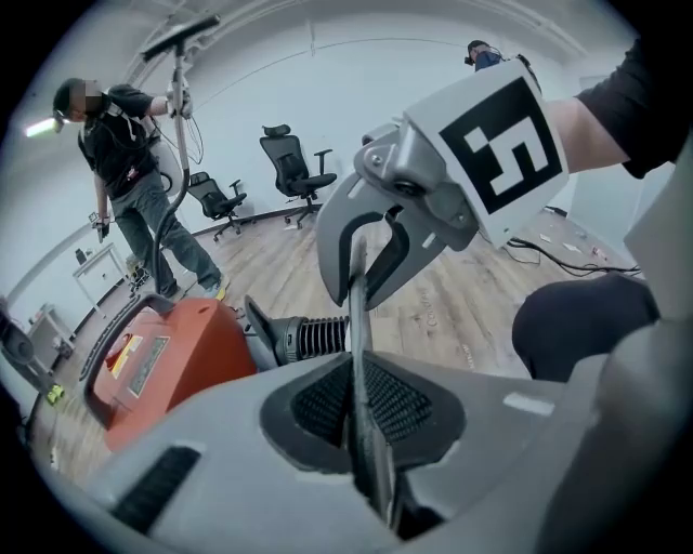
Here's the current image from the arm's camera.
The camera sees the dust bag located at (354, 315) at a depth of 13.6 centimeters.
In terms of distance to the camera, between point (415, 205) and point (285, 141) the larger belongs to point (285, 141).
The distance from the camera to point (300, 133) is 165.0 centimeters.
From the viewpoint of this photo, point (370, 278) is 15.5 centimeters away.
The picture puts point (460, 343) at a depth of 48.8 centimeters.
The segment joining the dust bag located at (354, 315) and point (414, 181) has a length of 10.8 centimeters.
